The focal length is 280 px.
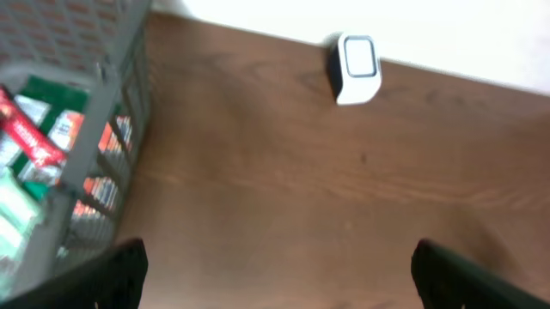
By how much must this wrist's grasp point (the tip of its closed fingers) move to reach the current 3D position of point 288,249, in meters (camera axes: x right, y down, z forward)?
(0.020, 0.126, 0.377)

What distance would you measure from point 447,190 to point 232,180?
46.5 cm

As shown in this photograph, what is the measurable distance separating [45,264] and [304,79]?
533 millimetres

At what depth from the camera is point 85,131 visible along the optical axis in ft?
0.619

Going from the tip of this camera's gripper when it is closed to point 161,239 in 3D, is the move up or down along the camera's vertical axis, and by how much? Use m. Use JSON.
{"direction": "down", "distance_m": 0.096}

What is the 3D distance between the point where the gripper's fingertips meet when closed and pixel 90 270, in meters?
0.053

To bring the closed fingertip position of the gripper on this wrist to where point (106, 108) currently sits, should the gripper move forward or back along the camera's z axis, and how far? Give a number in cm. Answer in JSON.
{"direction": "forward", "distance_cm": 10.2}

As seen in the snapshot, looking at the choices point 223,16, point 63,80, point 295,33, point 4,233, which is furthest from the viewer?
point 295,33

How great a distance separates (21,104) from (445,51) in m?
0.824

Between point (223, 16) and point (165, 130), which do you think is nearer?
point (165, 130)

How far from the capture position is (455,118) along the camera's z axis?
0.686m

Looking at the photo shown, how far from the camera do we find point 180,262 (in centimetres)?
42.4

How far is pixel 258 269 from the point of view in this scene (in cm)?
44.9

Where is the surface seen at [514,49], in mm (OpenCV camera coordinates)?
(550, -245, 640)

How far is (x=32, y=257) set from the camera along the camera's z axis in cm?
16.0

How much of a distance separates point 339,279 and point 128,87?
1.408 ft

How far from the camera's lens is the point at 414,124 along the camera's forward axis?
64.4 cm

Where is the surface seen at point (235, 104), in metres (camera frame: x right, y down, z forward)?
(-0.081, -0.097, 0.538)

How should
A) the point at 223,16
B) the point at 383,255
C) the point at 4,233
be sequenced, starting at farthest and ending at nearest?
the point at 223,16, the point at 383,255, the point at 4,233

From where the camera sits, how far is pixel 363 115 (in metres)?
0.612

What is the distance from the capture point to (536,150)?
0.728m

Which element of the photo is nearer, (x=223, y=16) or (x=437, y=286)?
(x=437, y=286)

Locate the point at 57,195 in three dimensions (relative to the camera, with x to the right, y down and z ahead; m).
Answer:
(-0.137, 0.025, 0.172)

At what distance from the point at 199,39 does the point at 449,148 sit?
60.7 centimetres

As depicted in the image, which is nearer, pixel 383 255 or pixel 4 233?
pixel 4 233

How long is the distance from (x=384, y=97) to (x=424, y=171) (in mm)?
189

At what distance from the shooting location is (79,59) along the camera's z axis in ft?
1.348
